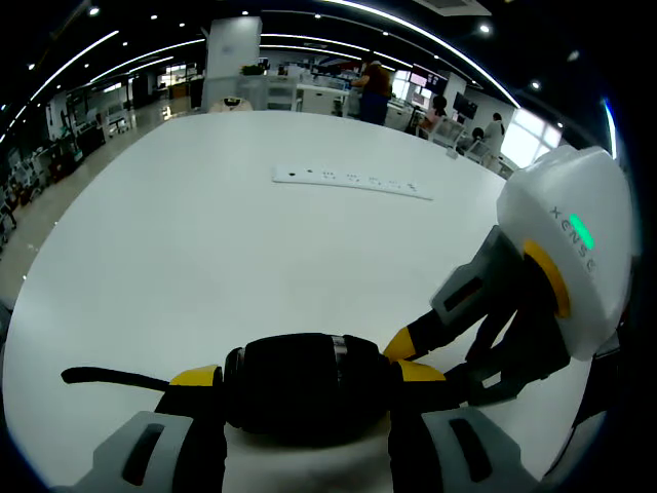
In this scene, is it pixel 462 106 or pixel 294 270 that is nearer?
pixel 294 270

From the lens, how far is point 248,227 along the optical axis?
23.0cm

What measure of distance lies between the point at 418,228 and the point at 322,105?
2752 mm

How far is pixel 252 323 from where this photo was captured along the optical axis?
0.526 ft

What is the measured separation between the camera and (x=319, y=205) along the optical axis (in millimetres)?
278

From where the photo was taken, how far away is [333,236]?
0.241 meters

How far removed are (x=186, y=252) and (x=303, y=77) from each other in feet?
17.228

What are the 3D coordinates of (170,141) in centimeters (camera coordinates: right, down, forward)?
(-36.9, -30.1, 40.2)

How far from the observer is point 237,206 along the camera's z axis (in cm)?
25.1

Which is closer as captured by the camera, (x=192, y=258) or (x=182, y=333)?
(x=182, y=333)

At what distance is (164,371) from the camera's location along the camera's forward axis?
0.118 m

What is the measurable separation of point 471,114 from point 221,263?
4.328m

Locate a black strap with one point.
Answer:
(104, 379)

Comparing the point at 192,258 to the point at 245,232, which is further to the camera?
the point at 245,232

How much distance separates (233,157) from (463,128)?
301.5cm

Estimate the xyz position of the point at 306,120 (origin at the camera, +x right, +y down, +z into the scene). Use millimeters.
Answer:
(-31, -457, 612)

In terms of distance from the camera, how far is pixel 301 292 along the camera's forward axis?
0.614 feet

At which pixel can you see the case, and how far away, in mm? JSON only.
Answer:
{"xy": [309, 383], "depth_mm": 70}

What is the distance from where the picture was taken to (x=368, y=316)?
18.1cm
